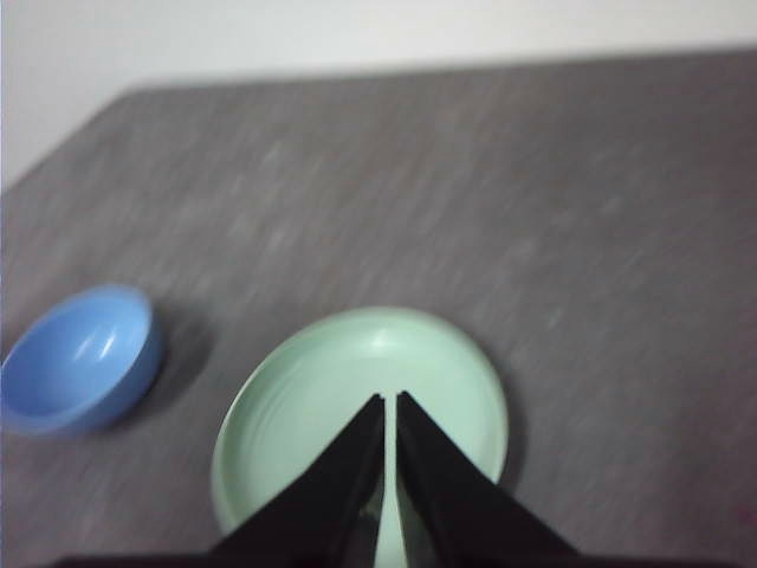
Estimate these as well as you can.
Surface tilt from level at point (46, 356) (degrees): 66°
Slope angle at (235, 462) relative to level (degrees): 43°
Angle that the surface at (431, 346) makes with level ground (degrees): 45°
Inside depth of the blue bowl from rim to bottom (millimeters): 50 millimetres
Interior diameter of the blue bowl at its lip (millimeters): 122 millimetres
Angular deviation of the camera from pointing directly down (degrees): 45°
